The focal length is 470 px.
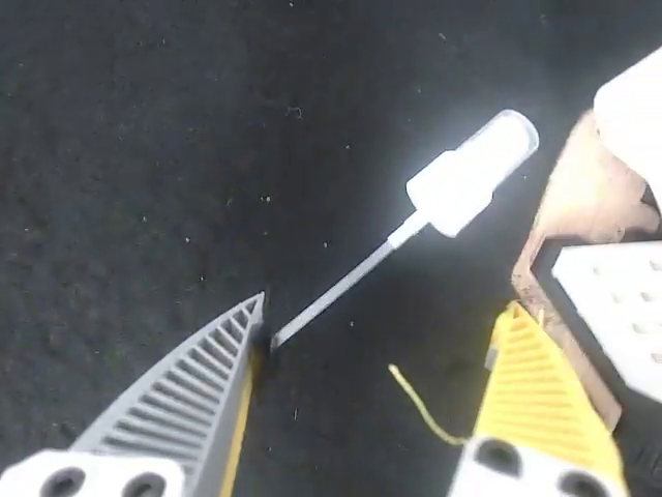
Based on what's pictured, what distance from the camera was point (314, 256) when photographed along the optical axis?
0.17 meters

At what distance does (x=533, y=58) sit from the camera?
173 mm

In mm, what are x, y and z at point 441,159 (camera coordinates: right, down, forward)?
(39, -27, 152)

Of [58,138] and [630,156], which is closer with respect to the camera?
[630,156]

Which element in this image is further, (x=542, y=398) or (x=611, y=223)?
(x=611, y=223)

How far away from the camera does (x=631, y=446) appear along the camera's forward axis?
15.8 centimetres

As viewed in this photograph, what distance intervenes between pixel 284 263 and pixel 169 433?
0.10 metres

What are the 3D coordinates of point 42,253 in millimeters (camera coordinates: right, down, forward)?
(-106, 4, 182)

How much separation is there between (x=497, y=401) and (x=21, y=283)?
17.5 cm

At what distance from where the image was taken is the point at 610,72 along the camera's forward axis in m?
0.17

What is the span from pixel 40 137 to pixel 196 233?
0.07m

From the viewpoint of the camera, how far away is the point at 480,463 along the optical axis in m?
0.08

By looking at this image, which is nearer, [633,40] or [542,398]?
[542,398]

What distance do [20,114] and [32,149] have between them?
0.63 inches

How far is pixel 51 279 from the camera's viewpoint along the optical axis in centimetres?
18.1

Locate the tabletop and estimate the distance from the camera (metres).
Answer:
(156, 124), 0.183 metres

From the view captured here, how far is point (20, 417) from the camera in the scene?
0.18m

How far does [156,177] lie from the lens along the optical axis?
0.18m
